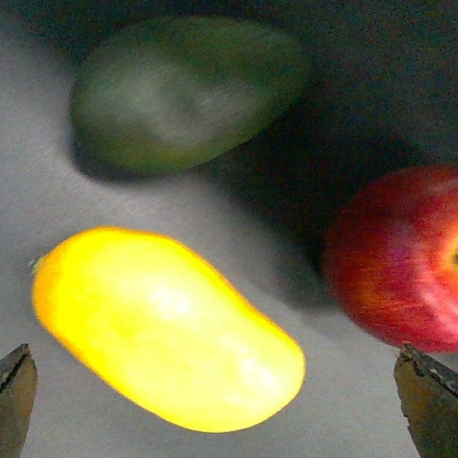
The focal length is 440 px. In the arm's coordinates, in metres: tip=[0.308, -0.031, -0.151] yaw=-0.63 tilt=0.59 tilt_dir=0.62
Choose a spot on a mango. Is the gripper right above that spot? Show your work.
Mango: pixel (165, 324)
Where the gripper would land: (158, 324)
Offset right in the picture ≈ 0.004 m
Offset up in the picture ≈ 0.000 m
Picture right, in the arm's axes = (cos(yaw), sin(yaw)) = (cos(-0.63), sin(-0.63)) = (0.808, -0.589)
Picture up, in the arm's axes = (-sin(yaw), cos(yaw)) = (0.589, 0.808)
Move = offset right × picture right + offset up × picture up = 0.004 × (0.808, -0.589) + 0.000 × (0.589, 0.808) = (0.003, -0.002) m
Target = tip + move = (0.308, -0.031) + (0.003, -0.002) = (0.311, -0.033) m
Length of the move = √(0.003² + (-0.002)²) = 0.004 m
Lined up (within 0.02 m)? 0.004 < 0.02, so yes
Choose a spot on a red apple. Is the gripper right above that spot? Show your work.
Red apple: pixel (428, 259)
Where the gripper would land: (158, 324)
Offset right in the picture ≈ 0.095 m
Offset up in the picture ≈ 0.026 m
Picture right, in the arm's axes = (cos(yaw), sin(yaw)) = (cos(-0.63), sin(-0.63)) = (0.808, -0.589)
Picture up, in the arm's axes = (-sin(yaw), cos(yaw)) = (0.589, 0.808)
Move = offset right × picture right + offset up × picture up = 0.095 × (0.808, -0.589) + 0.026 × (0.589, 0.808) = (0.092, -0.035) m
Target = tip + move = (0.308, -0.031) + (0.092, -0.035) = (0.400, -0.066) m
Length of the move = √(0.092² + (-0.035)²) = 0.098 m
Lined up (within 0.02 m)? 0.098 ≥ 0.02, so no
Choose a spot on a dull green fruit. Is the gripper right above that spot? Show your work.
Dull green fruit: pixel (187, 89)
Where the gripper would land: (158, 324)
Offset right in the picture ≈ 0.006 m
Offset up in the picture ≈ 0.081 m
Picture right, in the arm's axes = (cos(yaw), sin(yaw)) = (cos(-0.63), sin(-0.63)) = (0.808, -0.589)
Picture up, in the arm's axes = (-sin(yaw), cos(yaw)) = (0.589, 0.808)
Move = offset right × picture right + offset up × picture up = 0.006 × (0.808, -0.589) + 0.081 × (0.589, 0.808) = (0.053, 0.062) m
Target = tip + move = (0.308, -0.031) + (0.053, 0.062) = (0.361, 0.031) m
Length of the move = √(0.053² + 0.062²) = 0.082 m
Lined up (within 0.02 m)? 0.082 ≥ 0.02, so no
